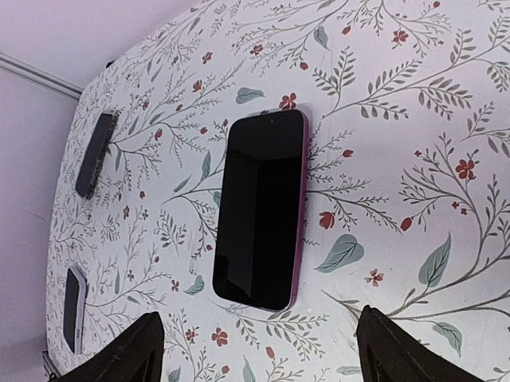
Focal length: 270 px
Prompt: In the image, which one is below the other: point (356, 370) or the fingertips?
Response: point (356, 370)

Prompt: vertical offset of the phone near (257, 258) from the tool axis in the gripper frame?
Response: down: 37 millimetres

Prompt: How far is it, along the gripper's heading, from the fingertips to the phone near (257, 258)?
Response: approx. 87 millimetres

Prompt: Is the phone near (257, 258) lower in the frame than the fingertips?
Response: no

